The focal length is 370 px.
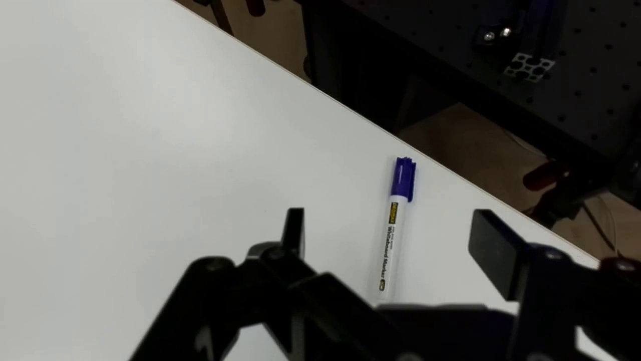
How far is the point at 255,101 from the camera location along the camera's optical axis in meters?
0.370

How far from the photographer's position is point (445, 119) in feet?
3.864

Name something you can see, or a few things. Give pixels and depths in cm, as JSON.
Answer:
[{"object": "marker", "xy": [398, 203], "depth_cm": 33.0}]

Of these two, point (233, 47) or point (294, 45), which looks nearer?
point (233, 47)

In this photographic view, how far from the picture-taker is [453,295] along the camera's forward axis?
310mm

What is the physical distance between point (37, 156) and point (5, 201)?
0.164ft

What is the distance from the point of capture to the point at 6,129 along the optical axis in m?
0.372

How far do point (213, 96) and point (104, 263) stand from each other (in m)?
0.186

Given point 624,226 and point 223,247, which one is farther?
point 624,226

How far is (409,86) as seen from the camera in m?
0.567

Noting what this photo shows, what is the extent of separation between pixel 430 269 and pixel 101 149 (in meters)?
0.332

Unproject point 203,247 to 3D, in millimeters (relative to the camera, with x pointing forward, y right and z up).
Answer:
(330, -107, -58)

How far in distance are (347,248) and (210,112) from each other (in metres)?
0.192

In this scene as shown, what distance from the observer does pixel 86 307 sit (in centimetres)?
31.9

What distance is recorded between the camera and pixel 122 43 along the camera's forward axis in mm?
398

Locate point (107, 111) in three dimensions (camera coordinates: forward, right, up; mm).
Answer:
(374, -218, 72)

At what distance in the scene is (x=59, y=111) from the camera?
0.376 meters
